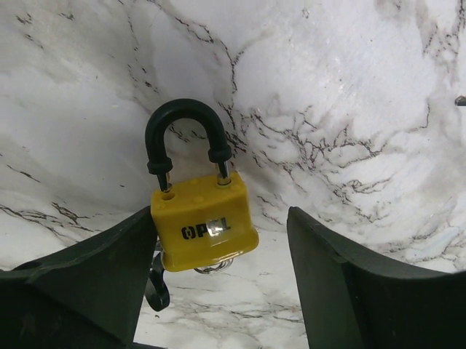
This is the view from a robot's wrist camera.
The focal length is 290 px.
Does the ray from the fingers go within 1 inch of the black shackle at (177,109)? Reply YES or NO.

NO

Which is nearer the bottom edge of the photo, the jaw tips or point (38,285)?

point (38,285)

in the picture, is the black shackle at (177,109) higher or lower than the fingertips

higher

